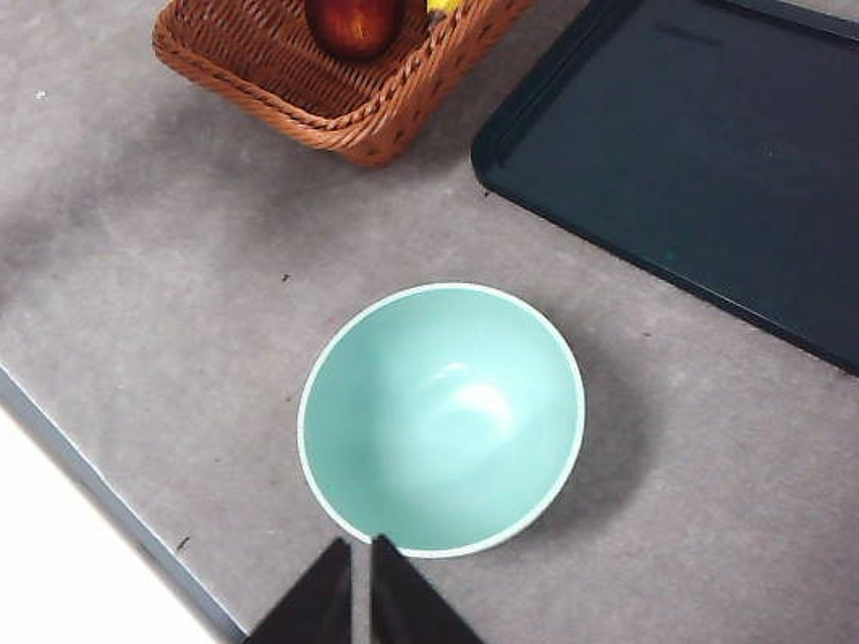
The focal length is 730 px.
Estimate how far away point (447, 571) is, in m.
0.33
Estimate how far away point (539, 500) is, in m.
0.27
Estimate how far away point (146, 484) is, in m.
0.40
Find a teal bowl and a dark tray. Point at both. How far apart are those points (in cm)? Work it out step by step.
Teal bowl: pixel (444, 408), depth ≈ 35.5 cm
Dark tray: pixel (685, 133), depth ≈ 37.1 cm
Difference in the image plane ≈ 18.6 cm
Depth difference = 37.1 − 35.5 = 1.6 cm
Distance = √(difference in the image plane² + depth difference²) = √(18.6² + 1.6²) = 18.7 cm
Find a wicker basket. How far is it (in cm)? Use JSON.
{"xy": [249, 49], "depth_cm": 48.4}
